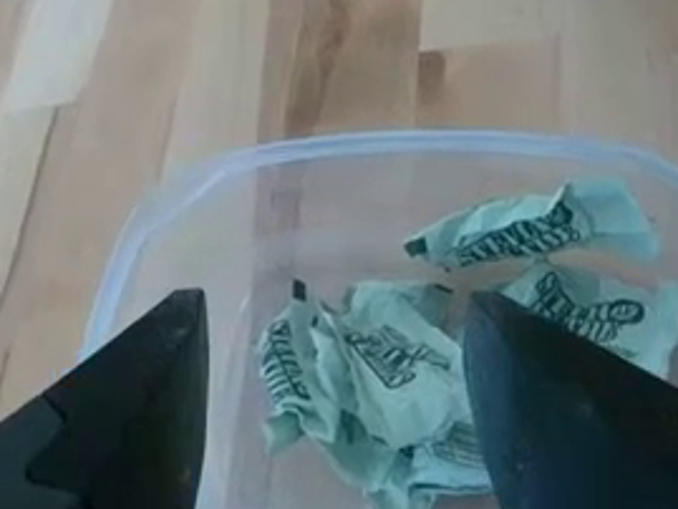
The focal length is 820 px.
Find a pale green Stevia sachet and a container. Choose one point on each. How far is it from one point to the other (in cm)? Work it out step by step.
Pale green Stevia sachet: pixel (591, 215), depth ≈ 18.1 cm
Container: pixel (303, 210), depth ≈ 24.9 cm
Gap across the image ≈ 6.0 cm
Depth gap = 24.9 − 18.1 = 6.8 cm
Straight-line distance = √(gap across the image² + depth gap²) = √(6.0² + 6.8²) = 9.1 cm
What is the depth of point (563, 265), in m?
0.196
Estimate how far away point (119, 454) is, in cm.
6.4
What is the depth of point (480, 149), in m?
0.231
